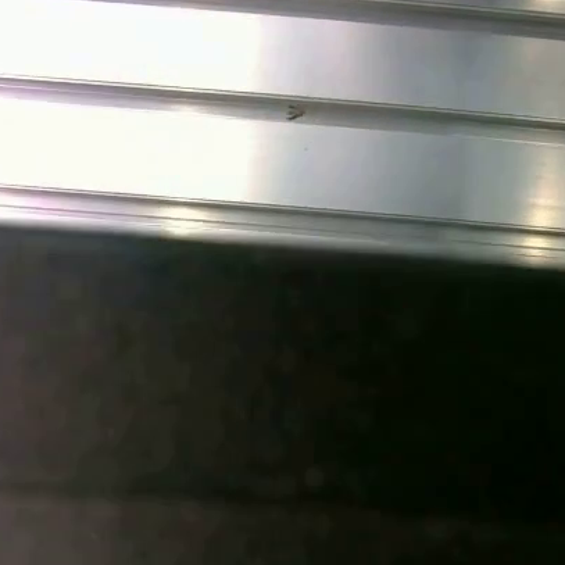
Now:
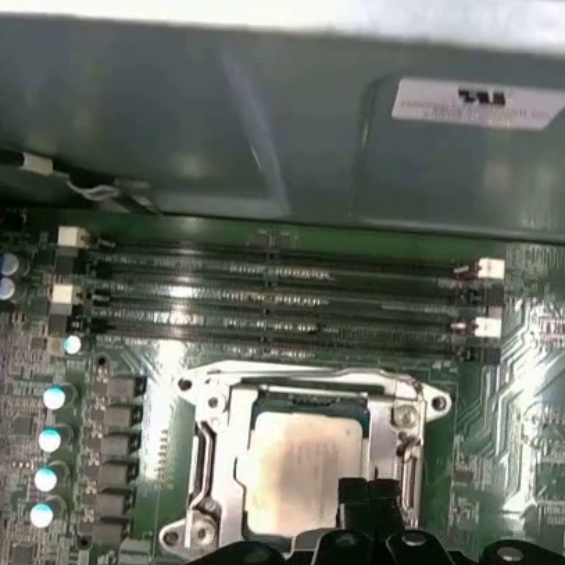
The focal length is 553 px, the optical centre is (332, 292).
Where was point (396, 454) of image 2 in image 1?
out of view
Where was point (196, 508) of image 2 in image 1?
out of view
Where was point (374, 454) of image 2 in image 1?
out of view
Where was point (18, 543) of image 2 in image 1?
out of view
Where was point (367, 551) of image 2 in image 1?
on the gripper
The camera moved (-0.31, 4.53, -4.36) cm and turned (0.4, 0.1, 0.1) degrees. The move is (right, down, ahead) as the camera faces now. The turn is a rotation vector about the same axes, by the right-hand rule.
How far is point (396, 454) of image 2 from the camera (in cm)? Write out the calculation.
In image 1: out of view, so can't triangulate
Estimated depth: about 19.6 cm
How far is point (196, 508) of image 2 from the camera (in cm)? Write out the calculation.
In image 1: out of view, so can't triangulate
Estimated depth: about 19.7 cm
